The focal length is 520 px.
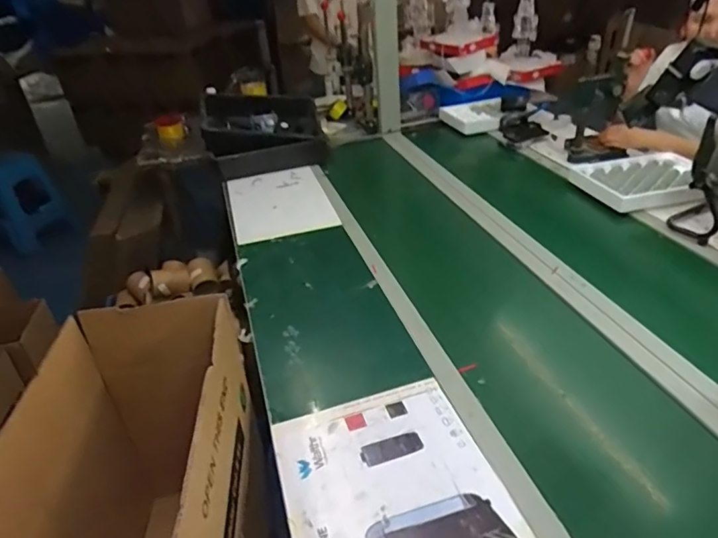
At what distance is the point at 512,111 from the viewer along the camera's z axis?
76.07 inches

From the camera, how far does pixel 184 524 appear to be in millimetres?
523

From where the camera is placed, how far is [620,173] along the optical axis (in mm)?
1480

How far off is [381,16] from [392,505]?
63.98 inches

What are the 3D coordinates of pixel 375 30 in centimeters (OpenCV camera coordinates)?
(5.8, -84.8, 183.6)

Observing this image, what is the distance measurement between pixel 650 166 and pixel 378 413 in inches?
46.14

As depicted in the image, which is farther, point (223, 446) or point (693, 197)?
point (693, 197)

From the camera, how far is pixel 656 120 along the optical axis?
1819 mm

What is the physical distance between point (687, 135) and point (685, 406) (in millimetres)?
1327

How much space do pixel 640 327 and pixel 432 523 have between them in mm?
592

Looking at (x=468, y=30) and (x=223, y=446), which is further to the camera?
(x=468, y=30)

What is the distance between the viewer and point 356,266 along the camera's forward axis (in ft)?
3.984

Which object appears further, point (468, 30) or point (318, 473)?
point (468, 30)

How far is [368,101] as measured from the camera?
2.054 m

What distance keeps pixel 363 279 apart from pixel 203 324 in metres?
0.449

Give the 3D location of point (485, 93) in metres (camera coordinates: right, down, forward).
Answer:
(0.516, -0.715, 2.102)

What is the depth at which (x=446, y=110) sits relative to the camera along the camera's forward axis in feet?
6.619

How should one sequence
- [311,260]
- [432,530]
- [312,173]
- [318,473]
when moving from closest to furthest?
[432,530] → [318,473] → [311,260] → [312,173]

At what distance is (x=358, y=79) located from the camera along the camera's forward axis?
2.146 metres

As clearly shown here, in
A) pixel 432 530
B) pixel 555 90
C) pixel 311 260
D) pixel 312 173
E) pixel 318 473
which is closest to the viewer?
pixel 432 530

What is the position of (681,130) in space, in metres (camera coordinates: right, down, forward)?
(1.135, -0.487, 1.820)

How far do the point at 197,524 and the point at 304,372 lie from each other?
0.423m

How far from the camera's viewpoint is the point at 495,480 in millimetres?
736
